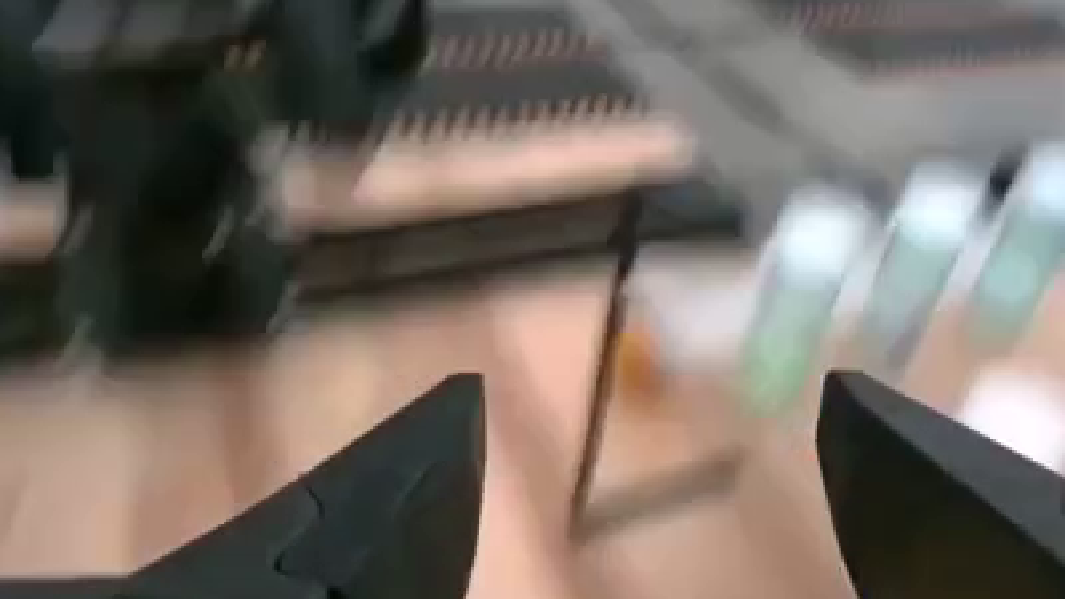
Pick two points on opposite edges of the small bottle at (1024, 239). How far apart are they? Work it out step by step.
Actual span ~ 2.5 cm
Opposite edges: (999, 227), (1063, 259)
Span in the image = sqrt((1063 - 999)**2 + (259 - 227)**2) = 72 px
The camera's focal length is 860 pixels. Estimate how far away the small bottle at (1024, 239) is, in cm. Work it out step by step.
Distance = focal length * actual span / span in the image = 860 * 2.5 / 72 = 29.9 cm
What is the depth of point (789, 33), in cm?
324.9
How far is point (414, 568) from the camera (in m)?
0.075
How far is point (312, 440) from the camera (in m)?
0.441
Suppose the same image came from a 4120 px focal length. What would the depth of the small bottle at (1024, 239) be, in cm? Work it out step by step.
Distance = focal length * actual span / span in the image = 4120 * 2.5 / 72 = 143.1 cm
